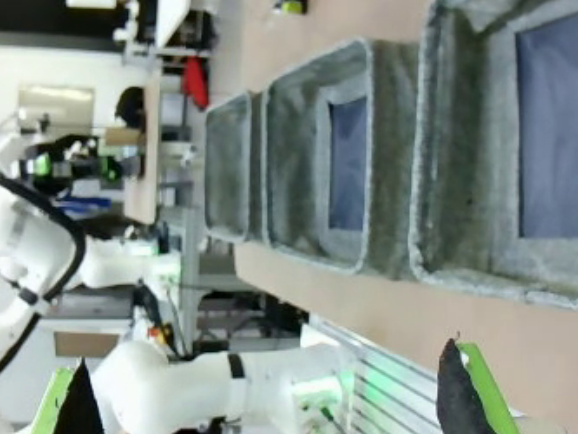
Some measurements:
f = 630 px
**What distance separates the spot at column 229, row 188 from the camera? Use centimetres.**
114.8 cm, roughly.

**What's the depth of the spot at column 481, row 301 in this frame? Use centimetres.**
The spot at column 481, row 301 sits about 51.3 cm away.

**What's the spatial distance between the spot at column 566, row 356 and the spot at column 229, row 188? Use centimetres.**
About 80.9 cm apart.

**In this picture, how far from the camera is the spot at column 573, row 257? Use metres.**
The camera is 0.400 m from the spot at column 573, row 257.

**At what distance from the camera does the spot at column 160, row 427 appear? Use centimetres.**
That's 95.7 cm.

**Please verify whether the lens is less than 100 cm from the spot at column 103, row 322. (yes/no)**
No.

